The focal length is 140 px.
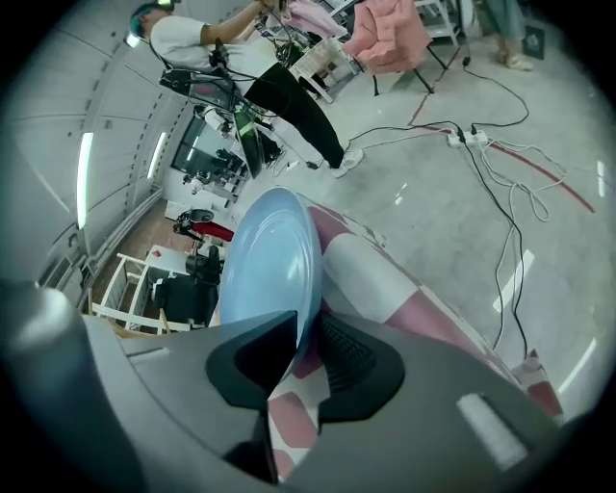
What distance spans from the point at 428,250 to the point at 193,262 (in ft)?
8.253

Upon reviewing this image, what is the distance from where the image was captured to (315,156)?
4.805 feet

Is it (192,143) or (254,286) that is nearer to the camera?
(254,286)

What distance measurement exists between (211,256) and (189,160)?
14.409 feet

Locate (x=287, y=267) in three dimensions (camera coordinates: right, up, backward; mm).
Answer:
(-22, -27, -155)

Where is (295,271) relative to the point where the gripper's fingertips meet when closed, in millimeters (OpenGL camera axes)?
(-6, 23, -40)

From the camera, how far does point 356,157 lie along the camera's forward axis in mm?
1026

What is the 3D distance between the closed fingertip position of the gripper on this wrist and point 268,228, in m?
0.122

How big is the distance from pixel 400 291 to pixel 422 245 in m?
0.698

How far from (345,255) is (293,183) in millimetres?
1702

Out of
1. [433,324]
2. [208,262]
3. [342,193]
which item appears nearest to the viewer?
[433,324]

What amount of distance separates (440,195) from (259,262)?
2.757 ft

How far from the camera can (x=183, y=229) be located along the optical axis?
7.164ft

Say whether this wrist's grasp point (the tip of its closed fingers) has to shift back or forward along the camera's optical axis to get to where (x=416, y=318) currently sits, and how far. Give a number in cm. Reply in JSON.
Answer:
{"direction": "back", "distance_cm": 4.1}

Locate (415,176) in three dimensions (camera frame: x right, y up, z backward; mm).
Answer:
(601, 366, -665)

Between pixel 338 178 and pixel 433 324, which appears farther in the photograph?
pixel 338 178

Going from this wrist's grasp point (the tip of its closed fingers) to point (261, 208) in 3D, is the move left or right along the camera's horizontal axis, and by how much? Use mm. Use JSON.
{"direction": "left", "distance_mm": 58}

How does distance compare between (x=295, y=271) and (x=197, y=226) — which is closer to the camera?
(x=295, y=271)

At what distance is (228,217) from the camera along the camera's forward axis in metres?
3.882

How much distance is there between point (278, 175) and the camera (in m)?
2.038

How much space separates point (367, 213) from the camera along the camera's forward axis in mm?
852

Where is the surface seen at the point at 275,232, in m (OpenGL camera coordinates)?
(-0.041, 0.012, -0.180)

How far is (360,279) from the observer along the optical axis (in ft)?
0.317

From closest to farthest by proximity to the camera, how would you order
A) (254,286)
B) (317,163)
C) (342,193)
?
(254,286), (342,193), (317,163)

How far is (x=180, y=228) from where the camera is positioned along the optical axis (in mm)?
2145

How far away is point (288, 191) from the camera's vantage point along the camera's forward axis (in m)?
0.148

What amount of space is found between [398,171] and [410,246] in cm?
46.4
